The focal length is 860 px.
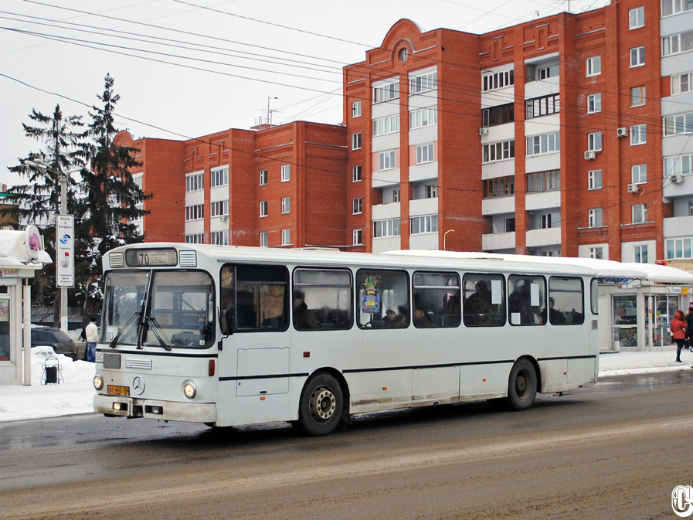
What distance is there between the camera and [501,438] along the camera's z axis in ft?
39.2

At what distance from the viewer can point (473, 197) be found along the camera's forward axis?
219 ft

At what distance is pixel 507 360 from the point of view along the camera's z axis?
1576 centimetres

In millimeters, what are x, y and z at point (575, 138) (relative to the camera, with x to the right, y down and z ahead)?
(16440, -8691, 61542)

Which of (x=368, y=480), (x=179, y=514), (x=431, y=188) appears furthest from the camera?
(x=431, y=188)

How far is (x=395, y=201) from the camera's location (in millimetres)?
71300

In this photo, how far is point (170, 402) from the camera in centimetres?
1136

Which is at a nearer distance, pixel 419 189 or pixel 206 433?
pixel 206 433

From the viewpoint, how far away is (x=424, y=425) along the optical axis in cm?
1396

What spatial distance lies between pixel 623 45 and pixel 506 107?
10.2 meters

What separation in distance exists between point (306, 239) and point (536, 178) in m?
21.3

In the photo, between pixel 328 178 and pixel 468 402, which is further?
pixel 328 178

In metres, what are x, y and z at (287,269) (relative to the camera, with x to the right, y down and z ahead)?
(-0.84, 0.13, 12.36)

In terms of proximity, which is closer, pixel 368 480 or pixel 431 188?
pixel 368 480

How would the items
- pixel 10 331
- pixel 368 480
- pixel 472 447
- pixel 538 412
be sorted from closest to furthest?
1. pixel 368 480
2. pixel 472 447
3. pixel 538 412
4. pixel 10 331

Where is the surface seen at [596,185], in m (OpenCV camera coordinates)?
(17.62, -5.27, 60.44)

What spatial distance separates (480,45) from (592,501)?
2478 inches

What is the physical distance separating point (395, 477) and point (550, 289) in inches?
339

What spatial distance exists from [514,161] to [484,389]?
2019 inches

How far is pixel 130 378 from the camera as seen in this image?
11.8m

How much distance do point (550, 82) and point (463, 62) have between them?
725cm

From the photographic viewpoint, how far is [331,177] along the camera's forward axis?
76.2m

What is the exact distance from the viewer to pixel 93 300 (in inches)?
2172
